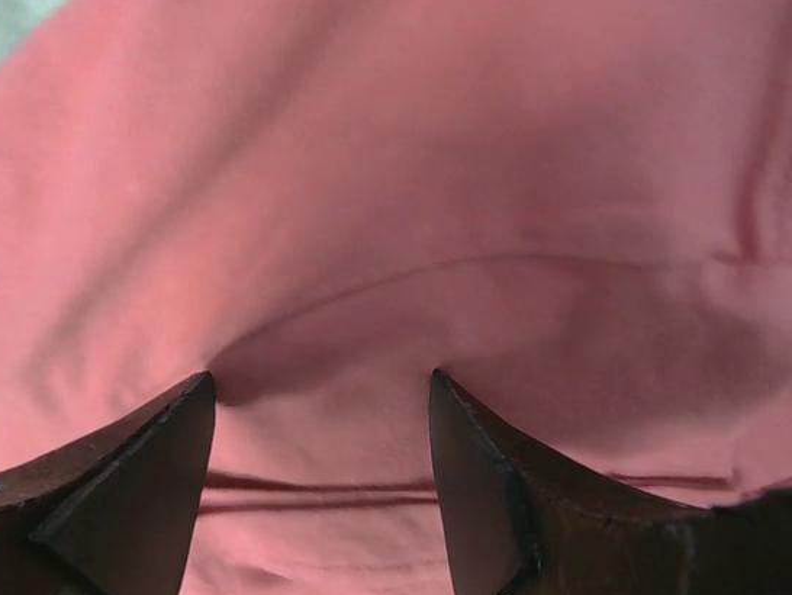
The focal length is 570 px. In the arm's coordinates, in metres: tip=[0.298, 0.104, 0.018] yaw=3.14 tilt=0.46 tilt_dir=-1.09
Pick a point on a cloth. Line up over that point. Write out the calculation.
Cloth: at (316, 187)
Going straight down, the gripper lands at: (319, 389)
Error right in the picture ≈ 0.000 m
Error up in the picture ≈ 0.053 m
Picture right, in the arm's axes = (cos(yaw), sin(yaw)) = (cos(3.14), sin(3.14)) = (-1.000, 0.002)
Picture up, in the arm's axes = (-sin(yaw), cos(yaw)) = (-0.002, -1.000)
Move = error right × picture right + error up × picture up = 0.000 × (-1.000, 0.002) + 0.053 × (-0.002, -1.000) = (0.000, -0.053) m
New position = tip + move = (0.298, 0.104) + (0.000, -0.053) = (0.298, 0.051) m
Distance to move = √(0.000² + (-0.053)²) = 0.053 m
Already lined up (within 0.02 m)? 0.053 ≥ 0.02, so no
